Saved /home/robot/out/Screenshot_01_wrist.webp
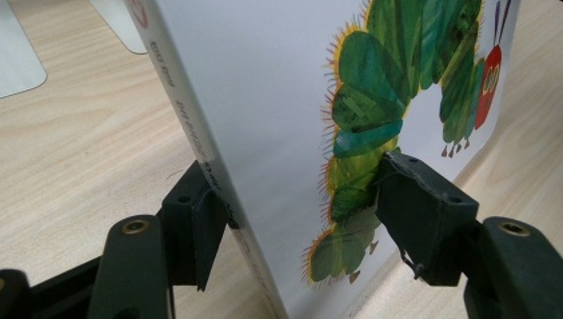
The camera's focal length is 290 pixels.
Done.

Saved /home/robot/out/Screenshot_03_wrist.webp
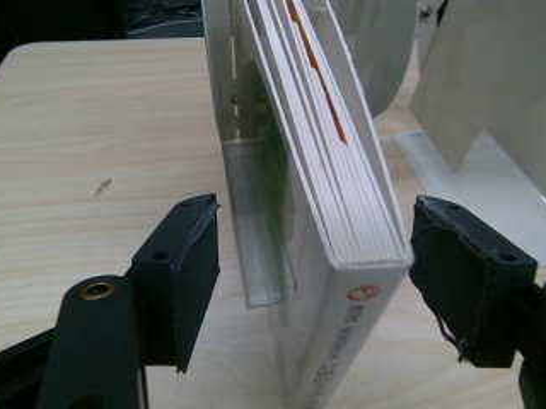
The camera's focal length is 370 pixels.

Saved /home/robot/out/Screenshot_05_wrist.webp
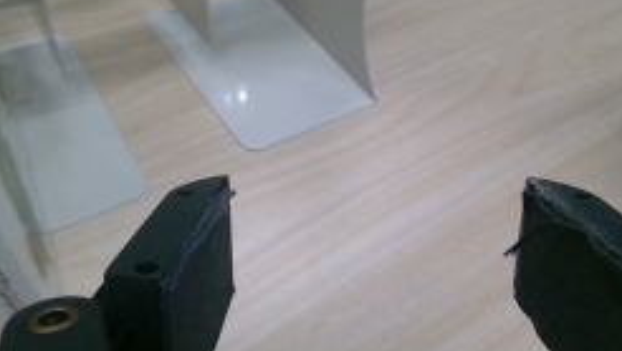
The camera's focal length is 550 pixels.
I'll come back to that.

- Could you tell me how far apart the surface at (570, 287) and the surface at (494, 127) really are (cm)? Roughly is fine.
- approx. 25 cm
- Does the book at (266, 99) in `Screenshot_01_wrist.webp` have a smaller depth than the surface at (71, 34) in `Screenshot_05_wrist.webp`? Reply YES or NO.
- YES
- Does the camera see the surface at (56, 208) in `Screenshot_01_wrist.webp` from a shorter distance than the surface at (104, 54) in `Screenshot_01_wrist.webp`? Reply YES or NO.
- YES
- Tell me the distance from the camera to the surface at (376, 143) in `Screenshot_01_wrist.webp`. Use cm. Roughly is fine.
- approx. 9 cm
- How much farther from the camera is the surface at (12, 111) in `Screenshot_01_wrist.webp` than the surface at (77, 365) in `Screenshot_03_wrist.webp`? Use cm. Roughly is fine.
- 11 cm
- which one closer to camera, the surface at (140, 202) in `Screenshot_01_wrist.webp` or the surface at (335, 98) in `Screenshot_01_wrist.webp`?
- the surface at (335, 98) in `Screenshot_01_wrist.webp`
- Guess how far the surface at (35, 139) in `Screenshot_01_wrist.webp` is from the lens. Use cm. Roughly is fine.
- approx. 15 cm
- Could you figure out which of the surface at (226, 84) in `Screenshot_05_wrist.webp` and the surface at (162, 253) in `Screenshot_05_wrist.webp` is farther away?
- the surface at (226, 84) in `Screenshot_05_wrist.webp`
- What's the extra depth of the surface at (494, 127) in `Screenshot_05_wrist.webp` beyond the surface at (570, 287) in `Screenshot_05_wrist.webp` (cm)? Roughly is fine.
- approx. 23 cm
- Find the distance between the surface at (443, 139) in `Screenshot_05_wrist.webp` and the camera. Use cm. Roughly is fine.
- approx. 31 cm
